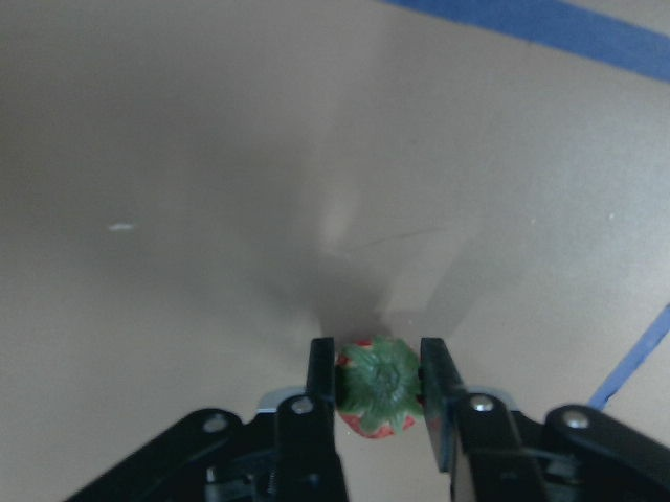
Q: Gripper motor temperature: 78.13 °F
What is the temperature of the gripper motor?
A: The temperature of the gripper motor is 78.13 °F.
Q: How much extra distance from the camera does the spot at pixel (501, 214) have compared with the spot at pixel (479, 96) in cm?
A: 2.1
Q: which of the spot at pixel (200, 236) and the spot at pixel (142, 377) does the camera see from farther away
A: spot at pixel (142, 377)
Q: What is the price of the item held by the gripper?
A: The photo cannot show its price.
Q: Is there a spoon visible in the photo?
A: No, there is not.
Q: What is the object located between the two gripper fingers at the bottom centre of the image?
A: It is a strawberry.
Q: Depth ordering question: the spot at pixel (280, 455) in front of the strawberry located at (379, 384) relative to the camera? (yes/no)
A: Yes
